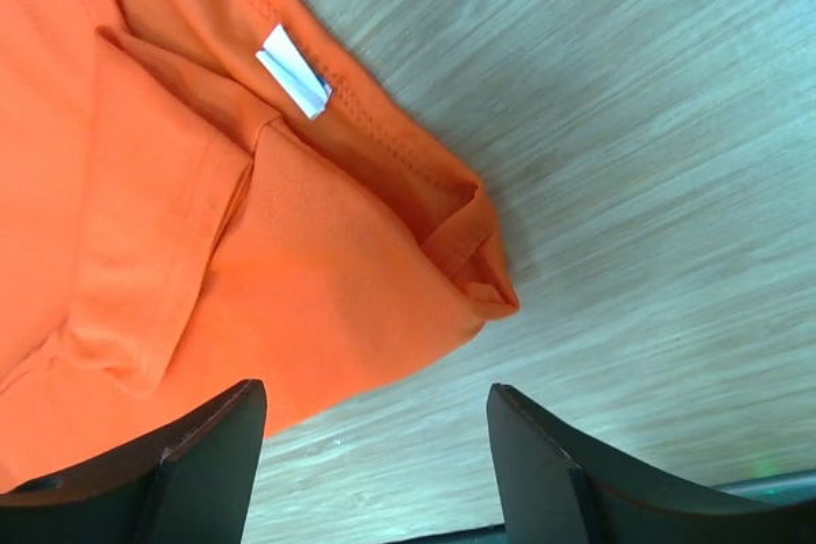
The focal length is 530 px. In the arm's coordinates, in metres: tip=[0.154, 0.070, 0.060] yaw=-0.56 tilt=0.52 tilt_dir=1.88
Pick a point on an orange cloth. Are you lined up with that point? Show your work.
Orange cloth: at (167, 238)
Spot straight below the gripper: (416, 329)
Offset right in the image ≈ -0.102 m
Offset up in the image ≈ 0.015 m
Image right, in the arm's axes = (cos(yaw), sin(yaw)) = (cos(-0.56), sin(-0.56)) = (0.847, -0.531)
Image up, in the arm's axes = (-sin(yaw), cos(yaw)) = (0.531, 0.847)
Move = offset right * image right + offset up * image up = -0.102 * (0.847, -0.531) + 0.015 * (0.531, 0.847) = (-0.078, 0.067) m
New position = tip + move = (0.154, 0.070) + (-0.078, 0.067) = (0.076, 0.137) m
Distance to move = sqrt((-0.078)^2 + 0.067^2) = 0.103 m
Lined up (within 0.02 m)? 0.103 >= 0.02, so no
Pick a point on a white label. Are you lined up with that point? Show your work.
White label: at (279, 55)
Spot straight below the gripper: (416, 329)
Offset right in the image ≈ -0.051 m
Offset up in the image ≈ 0.079 m
Image right, in the arm's axes = (cos(yaw), sin(yaw)) = (cos(-0.56), sin(-0.56)) = (0.847, -0.531)
Image up, in the arm's axes = (-sin(yaw), cos(yaw)) = (0.531, 0.847)
Move = offset right * image right + offset up * image up = -0.051 * (0.847, -0.531) + 0.079 * (0.531, 0.847) = (-0.001, 0.094) m
New position = tip + move = (0.154, 0.070) + (-0.001, 0.094) = (0.153, 0.164) m
Distance to move = sqrt((-0.001)^2 + 0.094^2) = 0.094 m
Lined up (within 0.02 m)? 0.094 >= 0.02, so no
